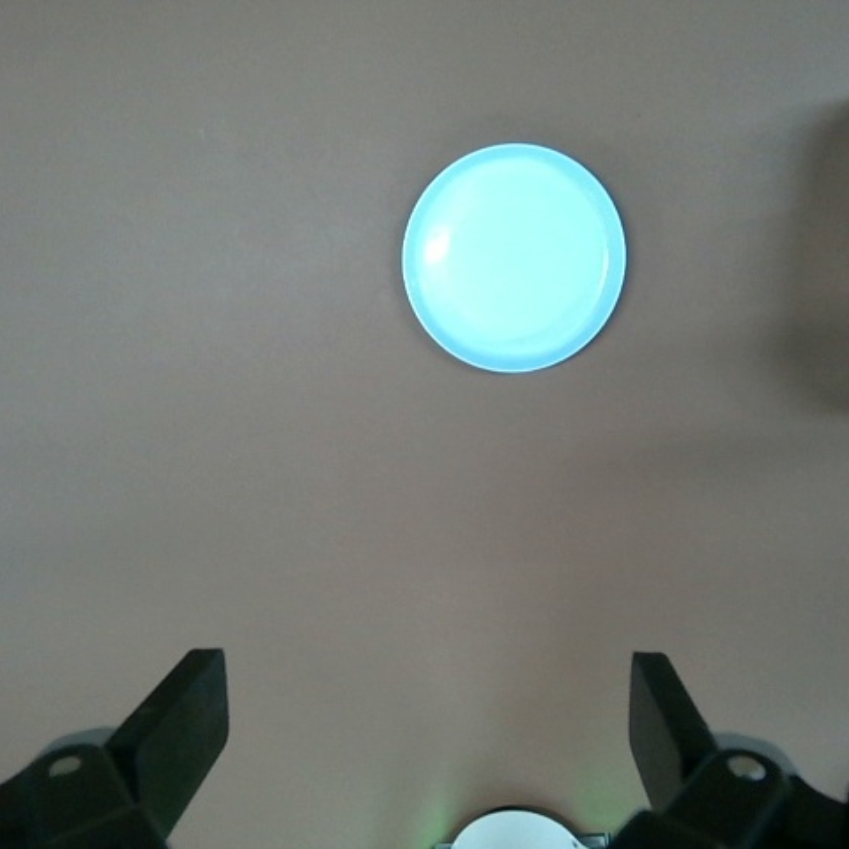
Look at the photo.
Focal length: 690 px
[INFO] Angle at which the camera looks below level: 75°
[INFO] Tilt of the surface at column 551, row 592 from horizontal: 0°
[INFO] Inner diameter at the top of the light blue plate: 17 cm
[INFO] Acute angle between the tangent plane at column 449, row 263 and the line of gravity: 87°
